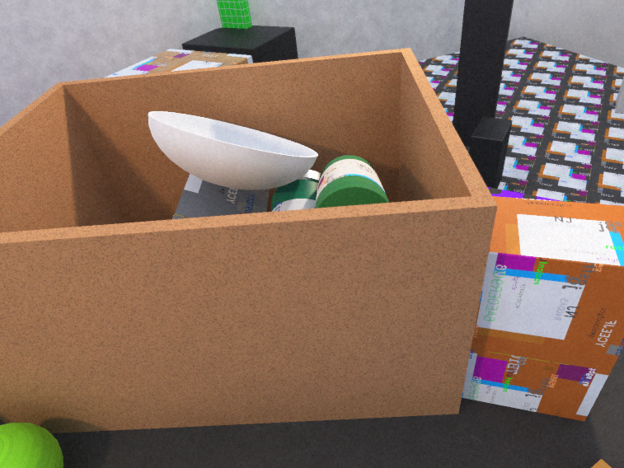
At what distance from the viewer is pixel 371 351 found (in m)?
0.33

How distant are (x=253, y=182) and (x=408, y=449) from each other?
0.846ft

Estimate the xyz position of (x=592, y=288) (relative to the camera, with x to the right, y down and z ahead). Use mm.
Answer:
(180, 35, 285)

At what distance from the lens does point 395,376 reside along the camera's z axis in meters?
0.35

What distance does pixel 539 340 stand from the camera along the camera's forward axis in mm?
327

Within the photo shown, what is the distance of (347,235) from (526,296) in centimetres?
13.8

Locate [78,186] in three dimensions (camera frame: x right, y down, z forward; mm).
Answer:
(-270, -55, 520)

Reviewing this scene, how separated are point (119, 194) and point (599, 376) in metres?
0.56

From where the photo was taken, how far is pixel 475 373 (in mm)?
371

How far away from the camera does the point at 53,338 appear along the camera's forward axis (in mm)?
327

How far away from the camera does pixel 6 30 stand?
2273 mm

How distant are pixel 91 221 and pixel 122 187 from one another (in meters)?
0.07

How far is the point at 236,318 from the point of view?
0.31 metres

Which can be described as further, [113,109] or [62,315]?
[113,109]

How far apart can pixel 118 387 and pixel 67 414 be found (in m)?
0.07

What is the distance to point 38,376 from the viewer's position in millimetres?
356

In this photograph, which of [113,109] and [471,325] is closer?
[471,325]

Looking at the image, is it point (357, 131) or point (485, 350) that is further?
point (357, 131)

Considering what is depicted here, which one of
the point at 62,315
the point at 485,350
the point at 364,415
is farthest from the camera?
the point at 364,415

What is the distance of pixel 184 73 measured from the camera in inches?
19.44

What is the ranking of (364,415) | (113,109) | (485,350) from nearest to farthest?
(485,350) → (364,415) → (113,109)

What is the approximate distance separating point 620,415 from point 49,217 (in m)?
0.56

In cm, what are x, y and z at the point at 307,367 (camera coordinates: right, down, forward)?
(-0.4, 10.3, 34.7)
